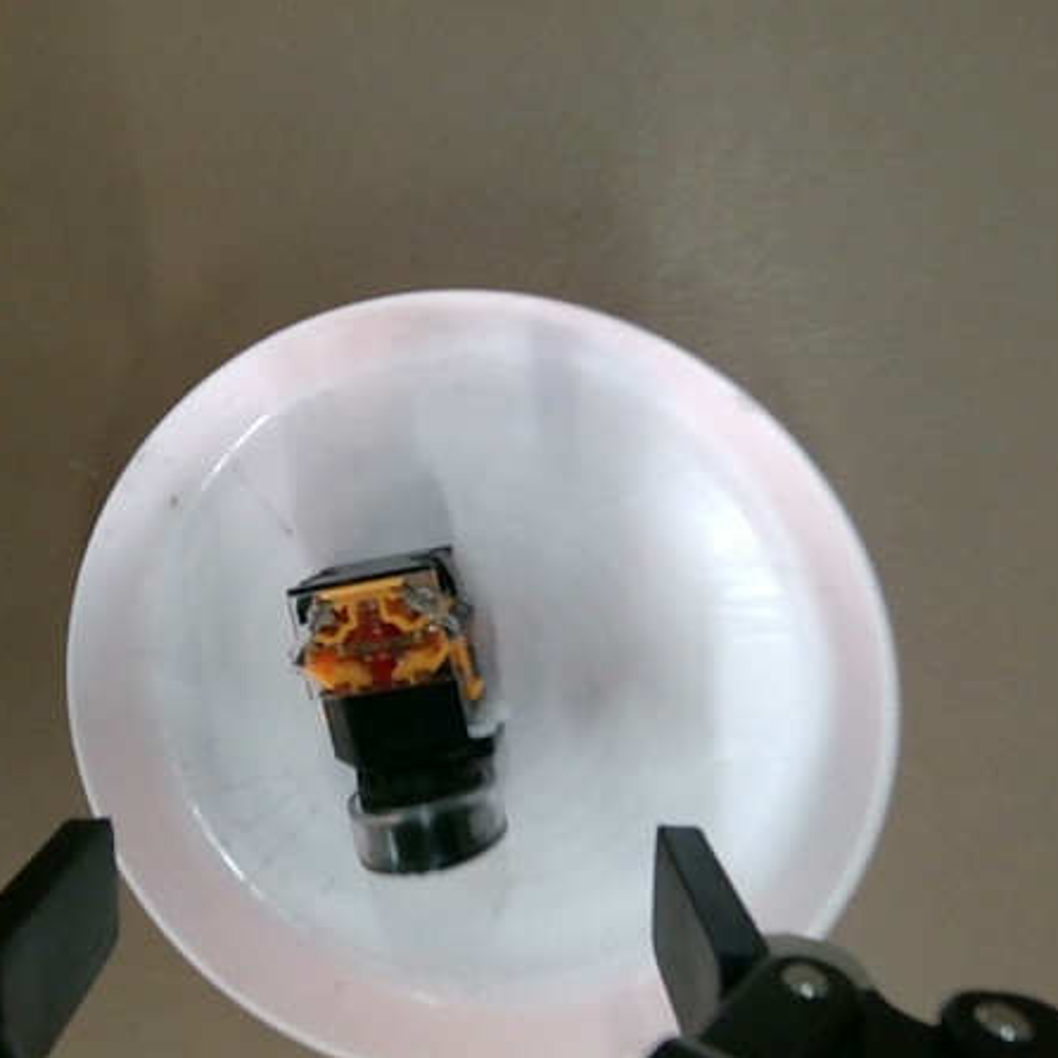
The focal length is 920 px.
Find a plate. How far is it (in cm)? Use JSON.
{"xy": [682, 641], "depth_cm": 21.0}
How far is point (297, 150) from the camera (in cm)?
20.9
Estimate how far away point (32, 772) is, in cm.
24.4
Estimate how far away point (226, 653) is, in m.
0.23
